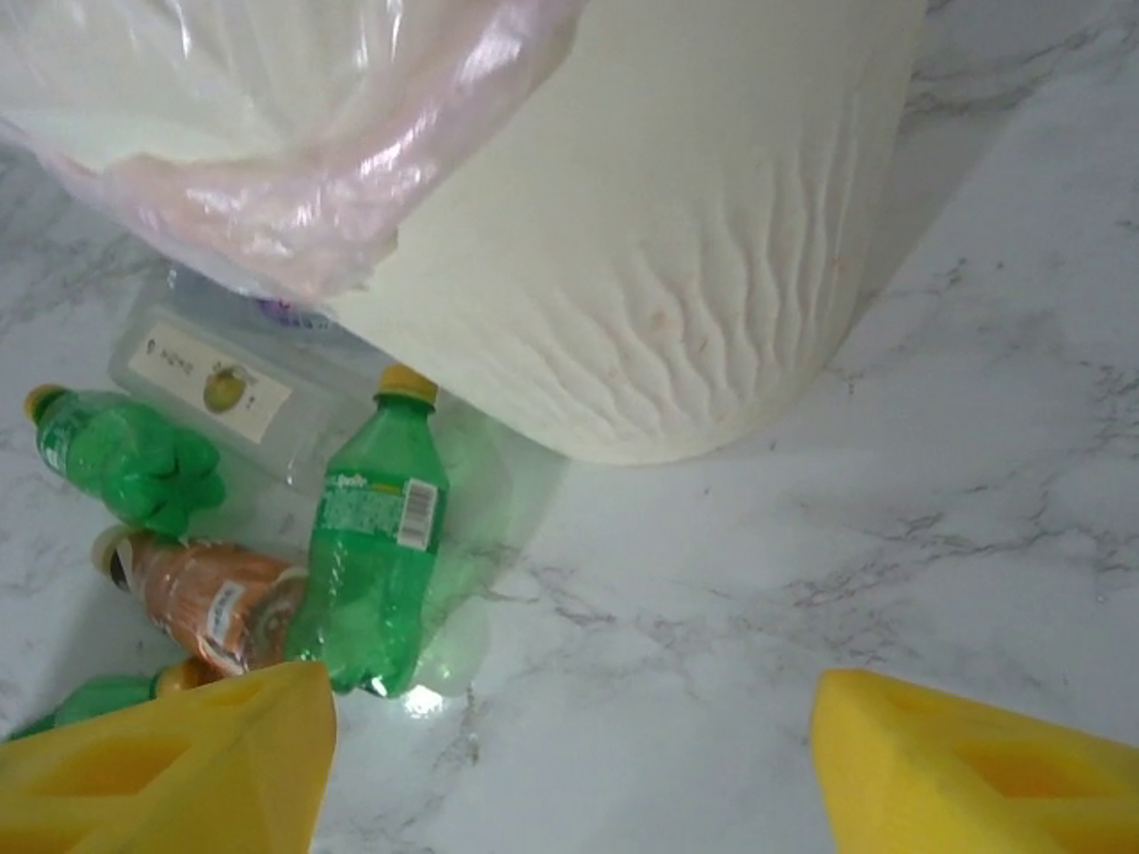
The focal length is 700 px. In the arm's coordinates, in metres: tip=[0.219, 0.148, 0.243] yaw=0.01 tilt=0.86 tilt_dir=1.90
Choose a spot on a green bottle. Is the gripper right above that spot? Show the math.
Green bottle: at (371, 552)
Where the gripper would land: (758, 706)
Offset right in the picture ~ -0.159 m
Offset up in the picture ~ 0.064 m
Picture right, in the arm's axes = (cos(yaw), sin(yaw)) = (cos(0.01), sin(0.01)) = (1.000, 0.010)
Picture up, in the arm's axes = (-sin(yaw), cos(yaw)) = (-0.010, 1.000)
Move = offset right * picture right + offset up * picture up = -0.159 * (1.000, 0.010) + 0.064 * (-0.010, 1.000) = (-0.160, 0.062) m
New position = tip + move = (0.219, 0.148) + (-0.160, 0.062) = (0.059, 0.210) m
Length of the move = sqrt((-0.160)**2 + 0.062**2) = 0.172 m
Lined up (within 0.02 m)? 0.172 >= 0.02, so no
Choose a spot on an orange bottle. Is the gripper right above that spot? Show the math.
Orange bottle: at (205, 596)
Where the gripper would land: (758, 706)
Offset right in the picture ~ -0.245 m
Offset up in the picture ~ 0.045 m
Picture right, in the arm's axes = (cos(yaw), sin(yaw)) = (cos(0.01), sin(0.01)) = (1.000, 0.010)
Picture up, in the arm's axes = (-sin(yaw), cos(yaw)) = (-0.010, 1.000)
Move = offset right * picture right + offset up * picture up = -0.245 * (1.000, 0.010) + 0.045 * (-0.010, 1.000) = (-0.245, 0.043) m
New position = tip + move = (0.219, 0.148) + (-0.245, 0.043) = (-0.026, 0.191) m
Length of the move = sqrt((-0.245)**2 + 0.043**2) = 0.249 m
Lined up (within 0.02 m)? 0.249 >= 0.02, so no
